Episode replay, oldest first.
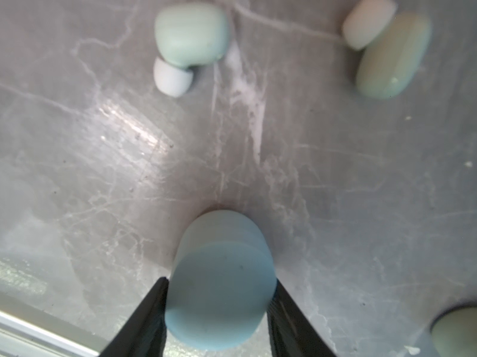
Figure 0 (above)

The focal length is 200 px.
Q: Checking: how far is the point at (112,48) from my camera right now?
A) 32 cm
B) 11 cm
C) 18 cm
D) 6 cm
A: D) 6 cm
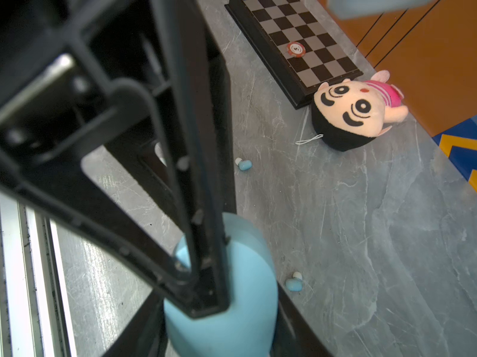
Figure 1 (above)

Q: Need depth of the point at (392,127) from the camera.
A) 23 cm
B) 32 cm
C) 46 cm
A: C) 46 cm
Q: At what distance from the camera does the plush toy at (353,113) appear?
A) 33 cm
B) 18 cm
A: A) 33 cm
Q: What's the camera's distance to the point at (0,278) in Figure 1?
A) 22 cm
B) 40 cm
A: A) 22 cm
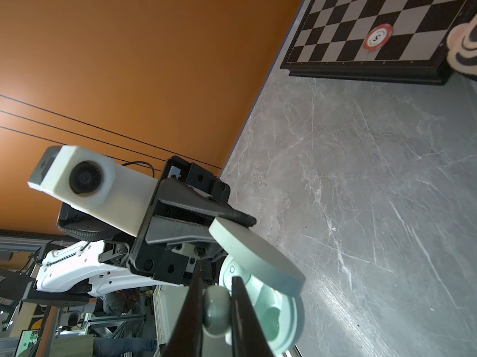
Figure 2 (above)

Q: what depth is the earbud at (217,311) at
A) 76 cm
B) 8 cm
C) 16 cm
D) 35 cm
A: B) 8 cm
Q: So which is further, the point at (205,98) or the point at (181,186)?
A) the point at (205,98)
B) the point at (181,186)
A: A) the point at (205,98)
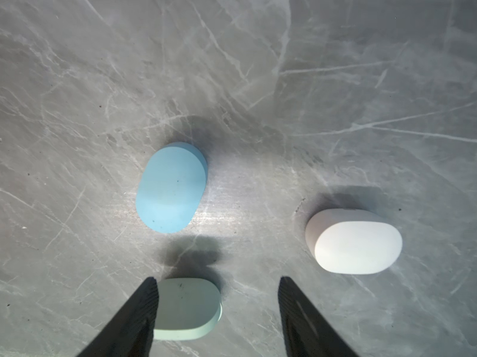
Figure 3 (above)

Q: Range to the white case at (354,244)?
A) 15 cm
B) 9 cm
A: A) 15 cm
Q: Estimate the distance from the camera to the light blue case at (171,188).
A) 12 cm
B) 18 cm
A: A) 12 cm
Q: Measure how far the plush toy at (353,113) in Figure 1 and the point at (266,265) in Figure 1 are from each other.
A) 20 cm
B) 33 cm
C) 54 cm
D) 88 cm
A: B) 33 cm
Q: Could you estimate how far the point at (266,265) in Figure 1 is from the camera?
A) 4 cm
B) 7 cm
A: B) 7 cm
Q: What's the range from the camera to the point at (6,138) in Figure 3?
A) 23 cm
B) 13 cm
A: B) 13 cm
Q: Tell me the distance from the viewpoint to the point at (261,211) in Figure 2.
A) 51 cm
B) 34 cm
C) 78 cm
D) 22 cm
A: A) 51 cm
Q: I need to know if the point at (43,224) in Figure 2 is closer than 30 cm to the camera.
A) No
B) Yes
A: A) No
